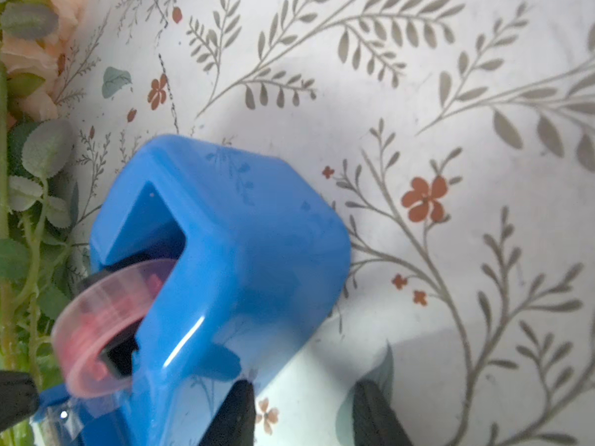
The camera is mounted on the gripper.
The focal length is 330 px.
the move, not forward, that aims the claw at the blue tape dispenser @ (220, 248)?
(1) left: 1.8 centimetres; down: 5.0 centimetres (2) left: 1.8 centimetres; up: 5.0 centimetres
2
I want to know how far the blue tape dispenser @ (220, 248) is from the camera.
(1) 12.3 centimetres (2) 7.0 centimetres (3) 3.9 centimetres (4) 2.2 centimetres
2
